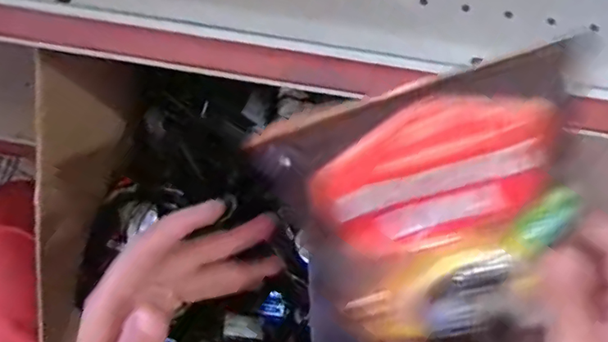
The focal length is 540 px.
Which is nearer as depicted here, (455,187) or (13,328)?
(455,187)

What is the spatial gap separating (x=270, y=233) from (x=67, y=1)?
0.18m

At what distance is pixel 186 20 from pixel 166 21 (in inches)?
0.45

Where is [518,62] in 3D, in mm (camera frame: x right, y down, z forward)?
(87, -44, 211)

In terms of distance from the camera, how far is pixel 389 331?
0.26m

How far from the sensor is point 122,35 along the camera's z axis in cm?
33.3

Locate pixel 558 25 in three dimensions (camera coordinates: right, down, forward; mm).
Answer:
(148, -85, 302)

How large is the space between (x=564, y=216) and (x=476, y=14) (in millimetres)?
131

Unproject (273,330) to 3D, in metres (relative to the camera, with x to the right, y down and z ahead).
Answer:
(-0.027, 0.144, 0.486)

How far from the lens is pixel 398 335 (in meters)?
0.26

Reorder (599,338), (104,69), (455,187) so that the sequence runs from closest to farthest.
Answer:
(455,187)
(599,338)
(104,69)

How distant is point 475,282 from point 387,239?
52mm

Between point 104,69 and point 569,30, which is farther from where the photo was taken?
point 104,69

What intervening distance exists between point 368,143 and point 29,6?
9.19 inches

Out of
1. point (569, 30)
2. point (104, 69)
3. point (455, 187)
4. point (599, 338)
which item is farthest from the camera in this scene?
point (104, 69)

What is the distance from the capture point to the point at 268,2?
32.2cm

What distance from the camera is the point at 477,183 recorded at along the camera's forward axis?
0.23m

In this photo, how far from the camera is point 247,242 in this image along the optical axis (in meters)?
0.29

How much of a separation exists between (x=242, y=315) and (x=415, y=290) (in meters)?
0.26

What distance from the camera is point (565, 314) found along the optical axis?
0.26 m

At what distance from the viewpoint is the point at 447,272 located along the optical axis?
253 millimetres

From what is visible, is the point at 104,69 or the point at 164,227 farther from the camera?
the point at 104,69

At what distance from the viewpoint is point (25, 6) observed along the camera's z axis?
337 millimetres
